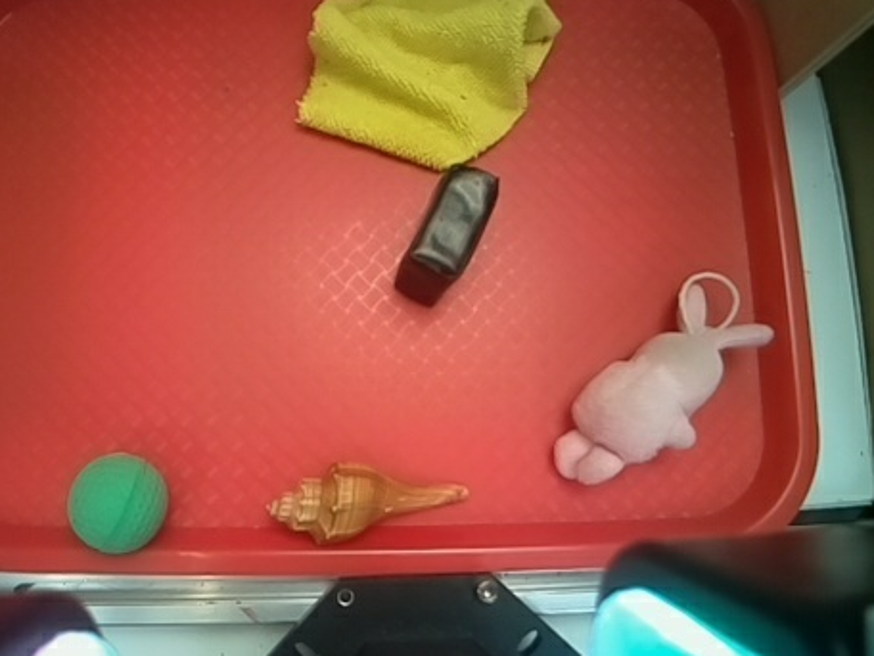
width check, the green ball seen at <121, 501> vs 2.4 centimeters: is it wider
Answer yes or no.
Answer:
Yes
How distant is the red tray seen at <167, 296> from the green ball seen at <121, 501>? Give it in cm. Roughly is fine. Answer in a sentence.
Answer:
Measured point to point, the green ball seen at <121, 501> and the red tray seen at <167, 296> are 10 centimeters apart.
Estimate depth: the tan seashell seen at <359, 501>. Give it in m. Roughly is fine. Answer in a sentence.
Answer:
In this image, the depth of the tan seashell seen at <359, 501> is roughly 0.26 meters.
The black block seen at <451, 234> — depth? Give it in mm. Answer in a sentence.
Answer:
In this image, the depth of the black block seen at <451, 234> is roughly 253 millimeters.
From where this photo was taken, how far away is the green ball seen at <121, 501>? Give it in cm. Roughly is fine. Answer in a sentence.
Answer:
The green ball seen at <121, 501> has a depth from the camera of 24 centimeters.
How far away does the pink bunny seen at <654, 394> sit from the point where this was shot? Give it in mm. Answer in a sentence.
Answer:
The pink bunny seen at <654, 394> lies at roughly 255 millimeters from the camera.
